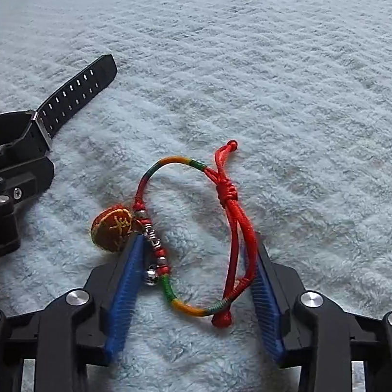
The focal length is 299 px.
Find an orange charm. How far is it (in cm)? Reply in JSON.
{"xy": [112, 229], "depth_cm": 11.5}
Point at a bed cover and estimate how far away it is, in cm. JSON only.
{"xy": [338, 86], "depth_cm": 17.9}
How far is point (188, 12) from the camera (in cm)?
26.9
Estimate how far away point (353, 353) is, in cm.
6.2
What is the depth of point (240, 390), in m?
0.079
